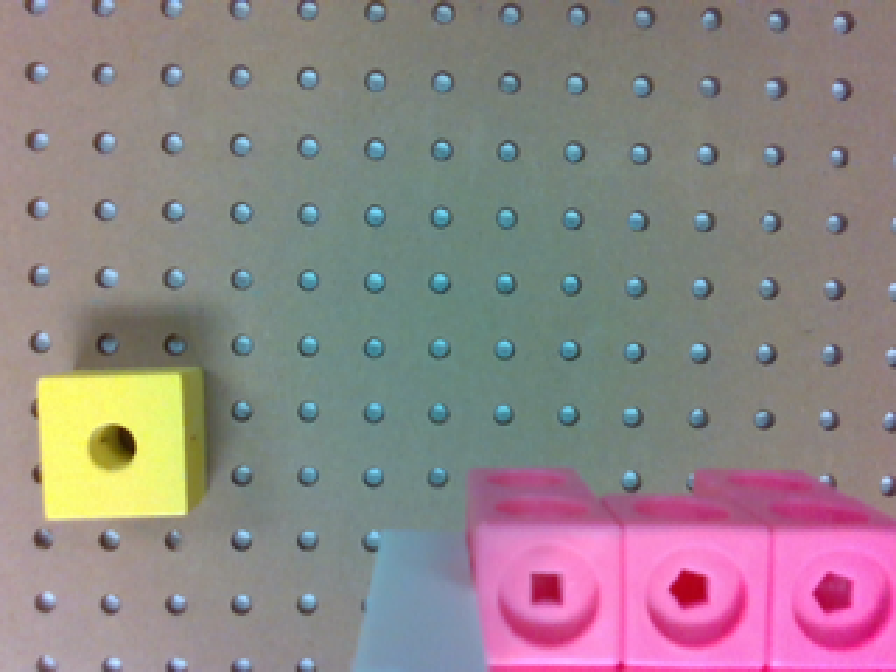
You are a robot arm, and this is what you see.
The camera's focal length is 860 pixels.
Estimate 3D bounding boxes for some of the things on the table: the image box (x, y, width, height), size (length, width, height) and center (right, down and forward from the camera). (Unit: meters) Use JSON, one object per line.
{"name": "yellow cube", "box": [39, 367, 168, 154], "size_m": [0.052, 0.051, 0.031], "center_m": [-0.116, 0.037, 0.318]}

